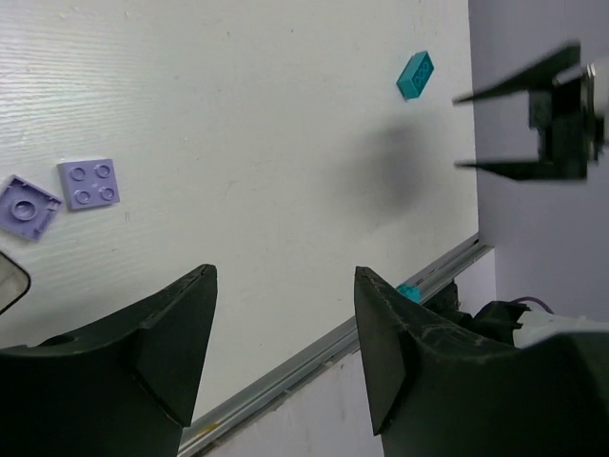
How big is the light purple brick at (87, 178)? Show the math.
Real span ≈ 3.2 cm
Opposite edges: (85, 161), (93, 207)
Span in pixels = √((93 - 85)² + (207 - 161)²) = 47 px
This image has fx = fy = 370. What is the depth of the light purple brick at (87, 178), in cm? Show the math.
Depth = focal length · real span / span in pixels = 370 · 3.2 / 47 = 25.2 cm
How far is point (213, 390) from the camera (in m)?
0.363
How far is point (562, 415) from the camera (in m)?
0.037
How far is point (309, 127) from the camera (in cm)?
41.7
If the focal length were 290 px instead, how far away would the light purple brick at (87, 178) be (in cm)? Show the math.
Depth = focal length · real span / span in pixels = 290 · 3.2 / 47 = 19.7 cm
